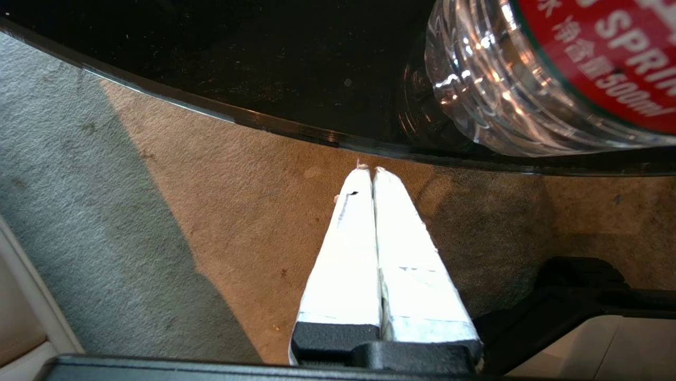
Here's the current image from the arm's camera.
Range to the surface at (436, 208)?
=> 0.554 m
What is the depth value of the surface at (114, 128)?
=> 0.560 m
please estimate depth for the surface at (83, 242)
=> 0.576 m
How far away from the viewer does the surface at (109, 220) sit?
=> 0.572 m
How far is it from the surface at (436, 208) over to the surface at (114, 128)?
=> 0.545 m
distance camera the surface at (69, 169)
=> 0.567 m
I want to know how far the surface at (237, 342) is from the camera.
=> 0.583 m
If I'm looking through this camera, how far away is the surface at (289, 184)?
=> 0.558 m
